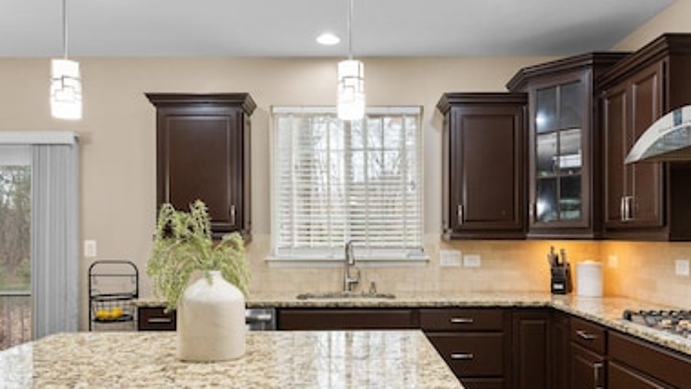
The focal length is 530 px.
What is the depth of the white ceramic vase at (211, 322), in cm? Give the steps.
Endpoints: (212, 270), (211, 362)
Physical size ≈ 30.3 cm
Size in pixels = √((212 - 211)² + (362 - 270)²) = 92 px
Depth = focal length × physical size / size in pixels = 530 × 30.3 / 92 = 174.6 cm
